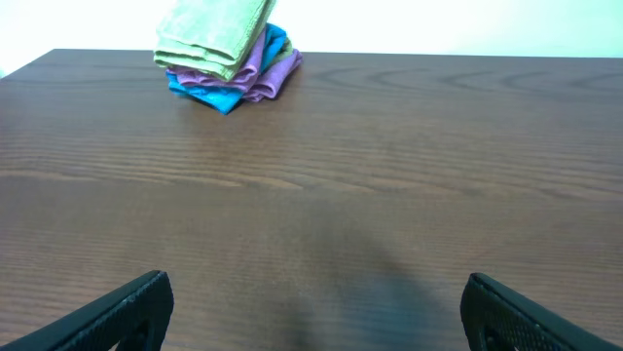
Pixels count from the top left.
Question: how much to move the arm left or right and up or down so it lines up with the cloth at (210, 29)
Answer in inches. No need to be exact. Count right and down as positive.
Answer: (-5, -3)

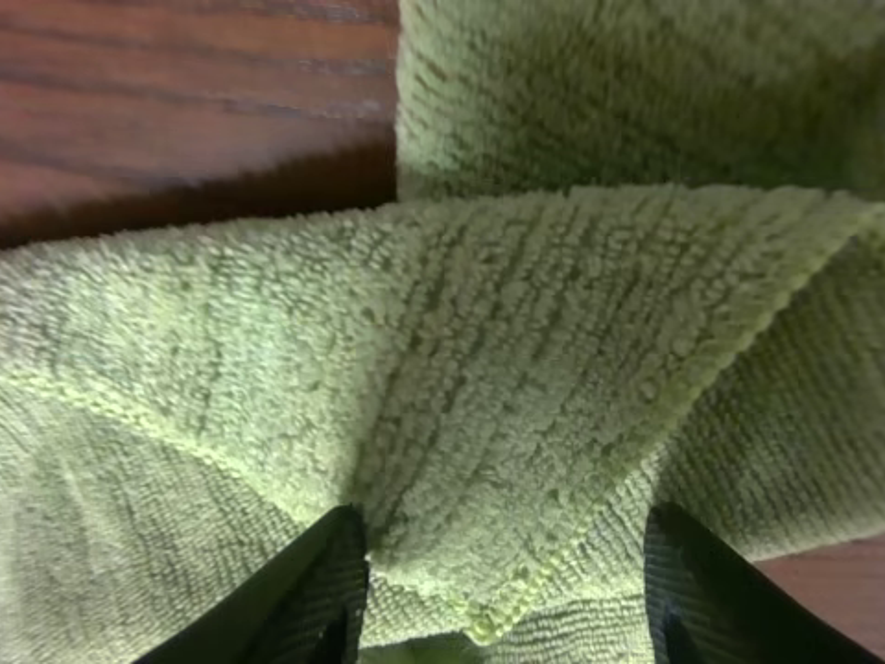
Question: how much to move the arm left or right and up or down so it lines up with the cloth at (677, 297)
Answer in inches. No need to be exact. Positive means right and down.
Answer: (+1, -2)

